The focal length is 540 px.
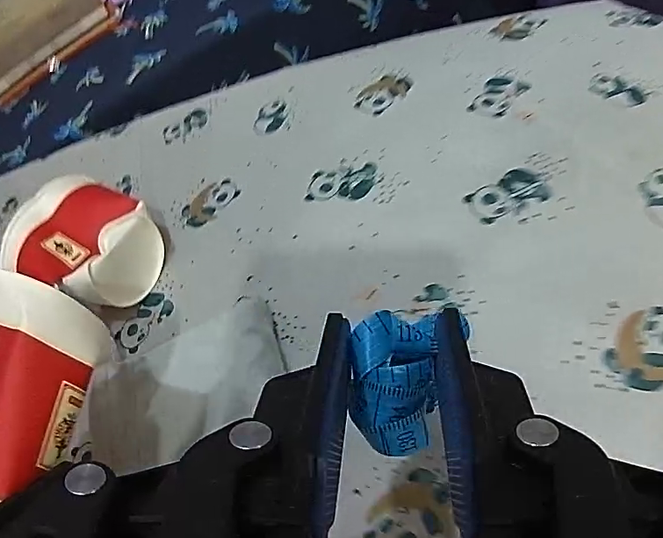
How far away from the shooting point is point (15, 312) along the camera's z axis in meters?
0.146

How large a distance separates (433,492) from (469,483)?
0.106 meters

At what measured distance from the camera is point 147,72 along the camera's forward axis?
0.509 meters

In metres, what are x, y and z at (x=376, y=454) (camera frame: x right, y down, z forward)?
(0.015, 0.066, 0.186)

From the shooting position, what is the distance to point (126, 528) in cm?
7.1

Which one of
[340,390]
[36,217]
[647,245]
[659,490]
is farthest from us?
[36,217]

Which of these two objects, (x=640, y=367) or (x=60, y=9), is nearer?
(x=640, y=367)

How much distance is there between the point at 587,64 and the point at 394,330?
0.747 feet

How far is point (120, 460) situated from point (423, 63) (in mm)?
272

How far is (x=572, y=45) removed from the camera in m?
0.279

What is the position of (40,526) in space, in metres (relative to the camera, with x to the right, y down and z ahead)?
(-0.040, 0.036, 0.061)

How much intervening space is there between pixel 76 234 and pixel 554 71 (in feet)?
0.909

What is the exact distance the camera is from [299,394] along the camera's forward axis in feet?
0.309

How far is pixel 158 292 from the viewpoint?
0.896ft

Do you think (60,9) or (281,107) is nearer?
(281,107)

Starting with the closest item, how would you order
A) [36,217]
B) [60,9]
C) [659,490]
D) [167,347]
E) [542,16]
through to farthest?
[659,490] < [167,347] < [36,217] < [542,16] < [60,9]

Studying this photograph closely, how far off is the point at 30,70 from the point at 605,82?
2.243ft

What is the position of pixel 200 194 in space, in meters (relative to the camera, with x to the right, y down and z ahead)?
(-0.076, -0.041, 0.306)

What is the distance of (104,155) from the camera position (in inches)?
14.81

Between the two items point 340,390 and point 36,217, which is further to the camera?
point 36,217

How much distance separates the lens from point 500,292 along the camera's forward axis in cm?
20.5

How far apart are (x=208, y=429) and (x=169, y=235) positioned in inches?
4.92

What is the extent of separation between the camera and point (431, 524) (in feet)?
0.538
